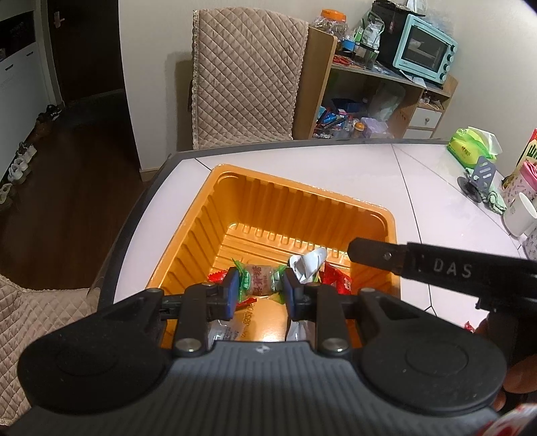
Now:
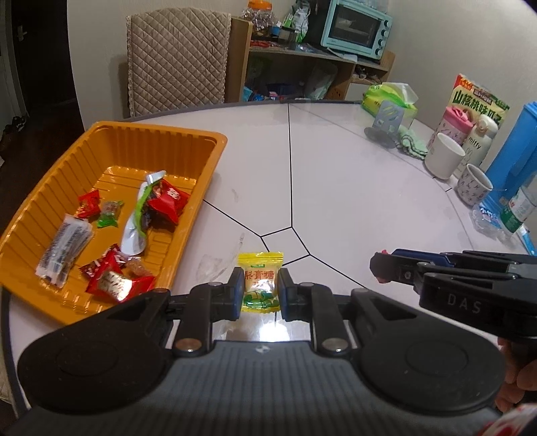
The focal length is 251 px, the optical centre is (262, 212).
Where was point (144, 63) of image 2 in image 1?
[212, 66]
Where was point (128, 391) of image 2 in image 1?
on the gripper
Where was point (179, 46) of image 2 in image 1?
[252, 51]
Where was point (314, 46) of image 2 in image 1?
[386, 67]
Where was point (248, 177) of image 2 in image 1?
hidden
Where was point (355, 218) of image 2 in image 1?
hidden
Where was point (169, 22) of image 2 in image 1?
[242, 23]
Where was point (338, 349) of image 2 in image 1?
on the gripper
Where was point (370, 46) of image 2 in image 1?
[435, 70]
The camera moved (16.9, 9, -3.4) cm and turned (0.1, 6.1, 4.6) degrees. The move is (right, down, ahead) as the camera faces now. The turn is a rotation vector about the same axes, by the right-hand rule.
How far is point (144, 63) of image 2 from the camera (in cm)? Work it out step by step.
Same point in image 1: (212, 66)
Lens distortion: too large to triangulate
Estimated depth ≈ 79.6 cm
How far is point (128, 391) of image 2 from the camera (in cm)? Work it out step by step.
Same point in image 1: it moves with the camera, so can't triangulate
Estimated depth ≈ 3.8 cm
